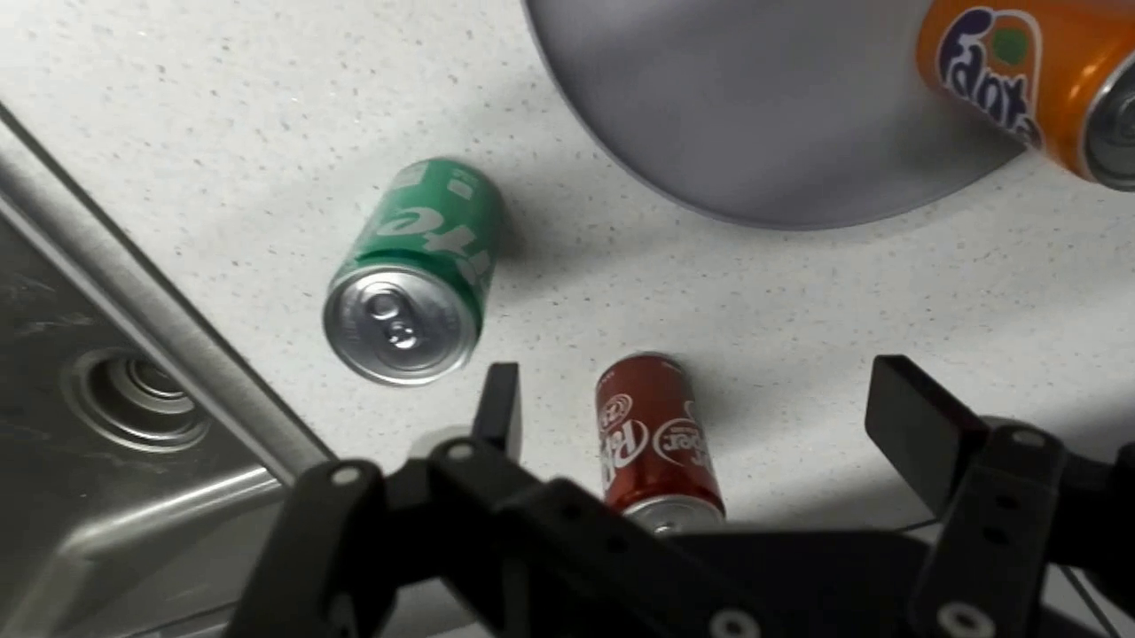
the green can at 426,230 aperture needed: 5.2 centimetres
the dark red can at 656,431 depth estimate: 31.6 centimetres
